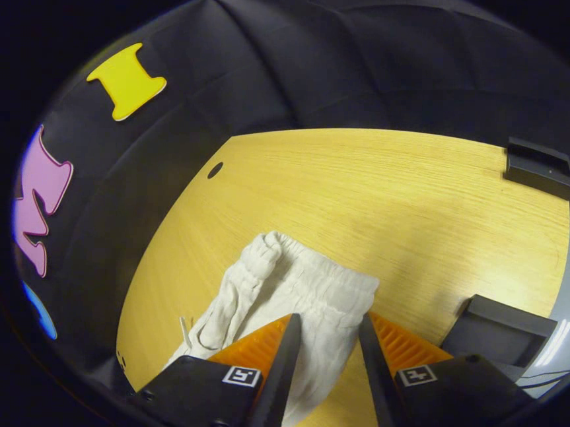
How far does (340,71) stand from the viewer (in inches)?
17.32

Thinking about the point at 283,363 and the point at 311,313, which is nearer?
the point at 283,363

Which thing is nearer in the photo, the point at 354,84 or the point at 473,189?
the point at 473,189

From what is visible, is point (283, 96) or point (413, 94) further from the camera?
point (283, 96)

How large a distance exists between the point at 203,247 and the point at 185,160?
377mm

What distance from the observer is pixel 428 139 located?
0.201 m

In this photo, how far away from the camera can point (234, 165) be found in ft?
1.538

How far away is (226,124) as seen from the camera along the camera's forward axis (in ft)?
2.015

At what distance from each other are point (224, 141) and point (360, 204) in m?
0.582

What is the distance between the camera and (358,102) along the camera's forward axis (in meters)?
0.499

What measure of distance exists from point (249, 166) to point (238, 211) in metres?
0.132

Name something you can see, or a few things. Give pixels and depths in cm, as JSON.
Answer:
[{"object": "table", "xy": [399, 195], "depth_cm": 18.3}]

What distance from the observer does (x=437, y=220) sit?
145 millimetres

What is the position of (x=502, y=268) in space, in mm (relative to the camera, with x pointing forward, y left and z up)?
(87, -157, -45)

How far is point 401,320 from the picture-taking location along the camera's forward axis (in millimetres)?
118

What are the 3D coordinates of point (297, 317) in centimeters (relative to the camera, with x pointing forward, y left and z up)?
(13.8, -0.6, -8.6)

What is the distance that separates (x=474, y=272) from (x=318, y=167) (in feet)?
0.778

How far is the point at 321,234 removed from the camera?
210 mm
